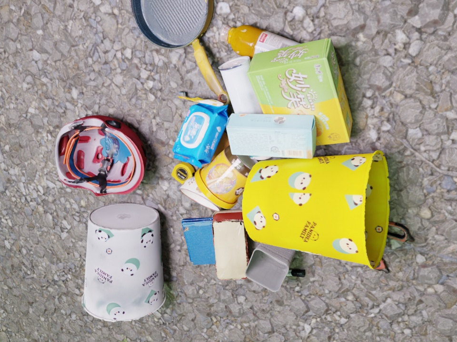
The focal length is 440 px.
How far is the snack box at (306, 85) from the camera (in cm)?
87.1
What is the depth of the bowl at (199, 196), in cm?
108.2
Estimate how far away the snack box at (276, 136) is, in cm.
87.9
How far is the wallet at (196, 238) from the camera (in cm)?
116.8
